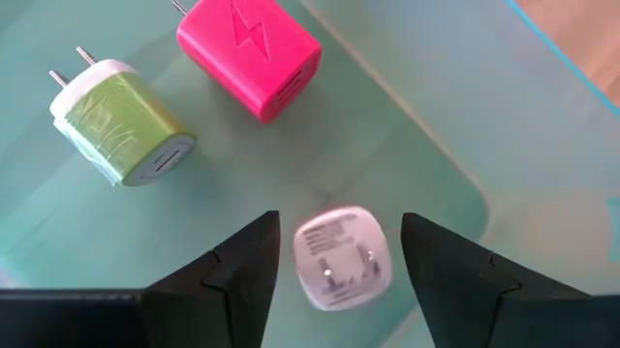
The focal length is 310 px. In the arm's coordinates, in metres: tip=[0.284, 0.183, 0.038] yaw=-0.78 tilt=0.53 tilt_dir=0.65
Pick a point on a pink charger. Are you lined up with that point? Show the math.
Pink charger: at (254, 52)
Going straight down, the gripper lands at: (341, 231)
Error right in the picture ≈ -0.031 m
Error up in the picture ≈ 0.061 m
Picture right, in the arm's axes = (cos(yaw), sin(yaw)) = (cos(-0.78), sin(-0.78)) = (0.711, -0.703)
Picture up, in the arm's axes = (-sin(yaw), cos(yaw)) = (0.703, 0.711)
Move = error right × picture right + error up × picture up = -0.031 × (0.711, -0.703) + 0.061 × (0.703, 0.711) = (0.021, 0.065) m
Target = tip + move = (0.284, 0.183) + (0.021, 0.065) = (0.305, 0.248) m
Distance to move = √(0.021² + 0.065²) = 0.068 m
Lined up (within 0.02 m)? 0.068 ≥ 0.02, so no
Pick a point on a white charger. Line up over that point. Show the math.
White charger: at (338, 260)
Going straight down, the gripper lands at: (341, 231)
Error right in the picture ≈ -0.001 m
Error up in the picture ≈ -0.010 m
Picture right, in the arm's axes = (cos(yaw), sin(yaw)) = (cos(-0.78), sin(-0.78)) = (0.711, -0.703)
Picture up, in the arm's axes = (-sin(yaw), cos(yaw)) = (0.703, 0.711)
Move = error right × picture right + error up × picture up = -0.001 × (0.711, -0.703) + (-0.010) × (0.703, 0.711) = (-0.008, -0.006) m
Target = tip + move = (0.284, 0.183) + (-0.008, -0.006) = (0.276, 0.177) m
Distance to move = √((-0.008)² + (-0.006)²) = 0.010 m
Lined up already (within 0.02 m)? 0.010 < 0.02, so yes
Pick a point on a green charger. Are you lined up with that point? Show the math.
Green charger: at (121, 120)
Going straight down, the gripper lands at: (341, 231)
Error right in the picture ≈ -0.076 m
Error up in the picture ≈ 0.037 m
Picture right, in the arm's axes = (cos(yaw), sin(yaw)) = (cos(-0.78), sin(-0.78)) = (0.711, -0.703)
Picture up, in the arm's axes = (-sin(yaw), cos(yaw)) = (0.703, 0.711)
Move = error right × picture right + error up × picture up = -0.076 × (0.711, -0.703) + 0.037 × (0.703, 0.711) = (-0.028, 0.080) m
Target = tip + move = (0.284, 0.183) + (-0.028, 0.080) = (0.256, 0.263) m
Distance to move = √((-0.028)² + 0.080²) = 0.085 m
Lined up (within 0.02 m)? 0.085 ≥ 0.02, so no
